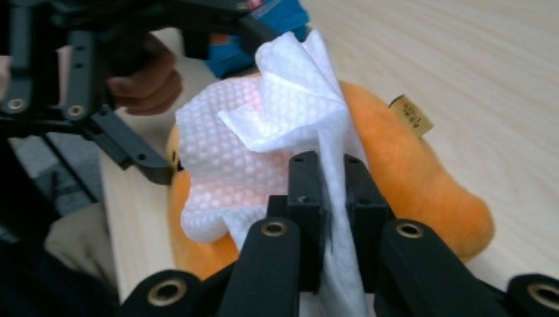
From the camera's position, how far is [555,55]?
251 mm

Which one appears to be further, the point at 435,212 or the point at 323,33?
the point at 323,33

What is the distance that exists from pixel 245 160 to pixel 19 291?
0.309 meters

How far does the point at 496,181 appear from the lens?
194 mm

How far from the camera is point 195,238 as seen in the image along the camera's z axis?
106 millimetres

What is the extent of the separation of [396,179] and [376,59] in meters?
0.222

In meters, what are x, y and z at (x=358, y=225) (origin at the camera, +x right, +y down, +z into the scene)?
(0.019, 0.016, 0.075)

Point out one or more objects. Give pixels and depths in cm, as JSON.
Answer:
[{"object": "wipe", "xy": [266, 141], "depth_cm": 10.4}]

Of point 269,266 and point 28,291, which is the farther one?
point 28,291

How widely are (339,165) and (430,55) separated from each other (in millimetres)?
250

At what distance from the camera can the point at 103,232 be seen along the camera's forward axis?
0.350 metres

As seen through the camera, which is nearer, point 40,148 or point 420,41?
point 420,41

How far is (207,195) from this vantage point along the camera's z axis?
110mm

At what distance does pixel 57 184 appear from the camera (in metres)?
1.308

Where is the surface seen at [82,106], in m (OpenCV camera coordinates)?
(-0.090, -0.024, 0.148)

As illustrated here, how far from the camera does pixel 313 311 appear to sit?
79mm

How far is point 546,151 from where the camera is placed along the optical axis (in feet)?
0.652

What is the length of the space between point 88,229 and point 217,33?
0.277 metres
